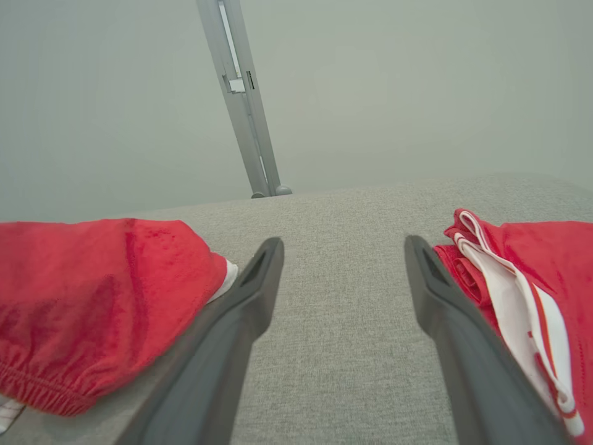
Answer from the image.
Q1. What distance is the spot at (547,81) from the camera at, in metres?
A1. Around 0.572 metres.

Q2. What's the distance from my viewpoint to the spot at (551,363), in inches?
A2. Around 5.6 inches.

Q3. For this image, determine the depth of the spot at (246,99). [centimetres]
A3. Around 67.0 centimetres.

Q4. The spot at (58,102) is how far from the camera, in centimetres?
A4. Around 70.9 centimetres.

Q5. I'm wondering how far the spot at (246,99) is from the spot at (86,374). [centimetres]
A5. Around 60.4 centimetres.

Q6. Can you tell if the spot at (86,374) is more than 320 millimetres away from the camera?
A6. Nope.

